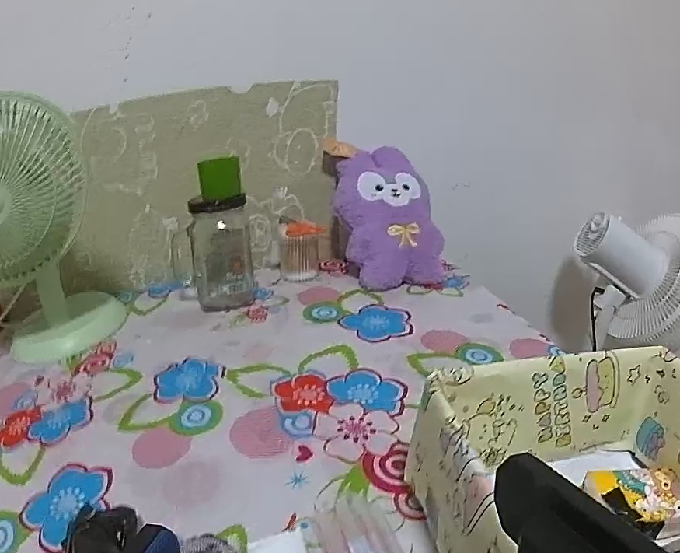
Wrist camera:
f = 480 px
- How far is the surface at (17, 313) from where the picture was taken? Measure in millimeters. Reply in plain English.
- The depth of the surface at (17, 313) is 635mm.
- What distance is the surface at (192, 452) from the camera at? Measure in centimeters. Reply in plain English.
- Seen from the camera, the surface at (192, 452) lies at a depth of 34.7cm.
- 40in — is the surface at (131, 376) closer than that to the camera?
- Yes.
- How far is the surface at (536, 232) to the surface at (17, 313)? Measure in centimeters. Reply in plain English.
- The 3D distance between the surface at (536, 232) and the surface at (17, 313) comes to 90.6cm.
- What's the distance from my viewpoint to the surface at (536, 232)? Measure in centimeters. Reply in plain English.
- Measured from the camera, the surface at (536, 232) is 84.7cm away.
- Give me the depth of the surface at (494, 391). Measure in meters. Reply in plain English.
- The estimated depth of the surface at (494, 391) from the camera is 0.269m.
